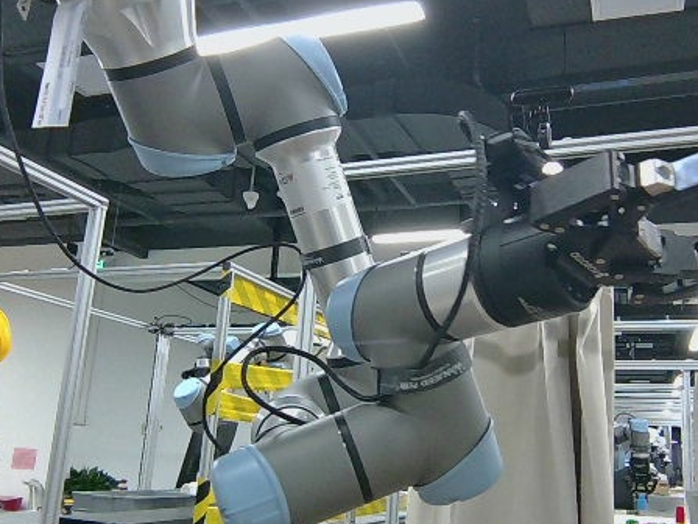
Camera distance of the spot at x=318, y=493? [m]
0.492
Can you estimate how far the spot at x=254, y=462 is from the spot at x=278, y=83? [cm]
47.1
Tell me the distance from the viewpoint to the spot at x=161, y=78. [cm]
83.2
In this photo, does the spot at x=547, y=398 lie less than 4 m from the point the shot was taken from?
Yes.
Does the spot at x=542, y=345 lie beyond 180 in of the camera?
No.
